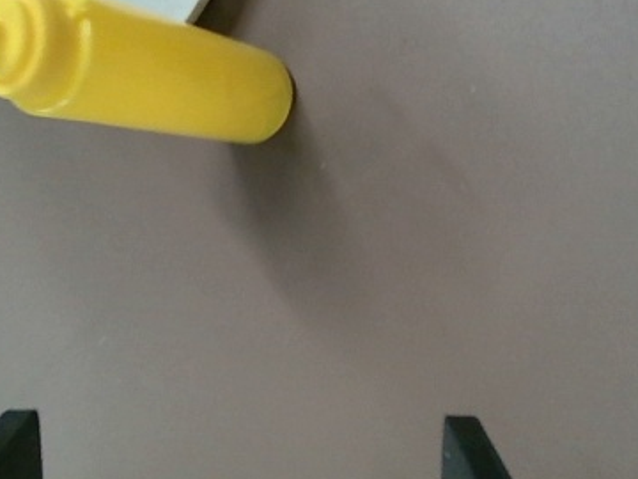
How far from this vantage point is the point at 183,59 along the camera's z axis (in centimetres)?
25.7

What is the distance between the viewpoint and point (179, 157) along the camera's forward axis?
14.55 inches

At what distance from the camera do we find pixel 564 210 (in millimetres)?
280

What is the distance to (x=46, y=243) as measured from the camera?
421 millimetres

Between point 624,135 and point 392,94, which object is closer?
point 624,135

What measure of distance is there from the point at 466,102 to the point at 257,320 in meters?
0.15

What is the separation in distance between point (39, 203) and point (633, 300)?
1.102 ft

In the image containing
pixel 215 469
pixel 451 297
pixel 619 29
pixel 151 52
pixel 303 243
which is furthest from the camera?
pixel 215 469

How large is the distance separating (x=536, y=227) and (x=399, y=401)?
0.324 feet

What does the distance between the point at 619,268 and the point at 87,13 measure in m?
0.22

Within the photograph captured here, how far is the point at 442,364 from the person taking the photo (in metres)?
0.31

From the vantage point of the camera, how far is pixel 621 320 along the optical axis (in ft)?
0.90

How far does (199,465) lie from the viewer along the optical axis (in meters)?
0.37

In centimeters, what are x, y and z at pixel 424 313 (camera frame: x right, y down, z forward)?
(4.6, 3.2, 30.9)

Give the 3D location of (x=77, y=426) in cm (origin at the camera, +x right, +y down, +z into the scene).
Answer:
(-14.5, 11.2, 41.6)

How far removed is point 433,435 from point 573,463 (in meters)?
0.06

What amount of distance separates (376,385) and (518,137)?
12.8cm

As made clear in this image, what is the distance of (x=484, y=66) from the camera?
11.44 inches

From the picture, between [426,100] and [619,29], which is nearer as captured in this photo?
[619,29]

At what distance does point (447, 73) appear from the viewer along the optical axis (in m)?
0.30

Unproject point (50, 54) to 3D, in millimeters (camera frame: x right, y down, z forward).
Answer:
(-85, -59, 209)

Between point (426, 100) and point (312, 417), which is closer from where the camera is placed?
point (426, 100)

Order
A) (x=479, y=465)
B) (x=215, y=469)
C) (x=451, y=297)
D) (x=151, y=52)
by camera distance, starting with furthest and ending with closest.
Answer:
(x=215, y=469)
(x=451, y=297)
(x=151, y=52)
(x=479, y=465)
